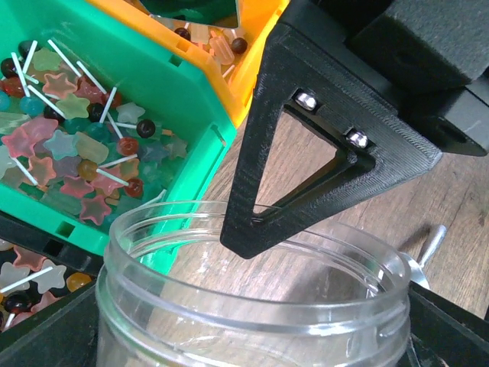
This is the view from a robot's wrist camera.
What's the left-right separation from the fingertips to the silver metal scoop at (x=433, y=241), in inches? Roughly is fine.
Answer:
7 in to the right, more or less.
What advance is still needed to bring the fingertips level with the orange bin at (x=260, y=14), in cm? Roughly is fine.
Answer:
23 cm in the pointing direction.
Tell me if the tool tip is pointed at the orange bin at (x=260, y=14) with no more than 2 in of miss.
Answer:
No.
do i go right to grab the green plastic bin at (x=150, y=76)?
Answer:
No.
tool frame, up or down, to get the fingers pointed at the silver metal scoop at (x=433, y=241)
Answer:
Move down.
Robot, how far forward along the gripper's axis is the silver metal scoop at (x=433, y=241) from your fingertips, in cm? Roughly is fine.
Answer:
It's 17 cm.
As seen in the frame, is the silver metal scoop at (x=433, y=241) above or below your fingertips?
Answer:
In the frame, the silver metal scoop at (x=433, y=241) is above the fingertips.
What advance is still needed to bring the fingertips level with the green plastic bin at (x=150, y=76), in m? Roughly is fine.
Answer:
Approximately 0.14 m.
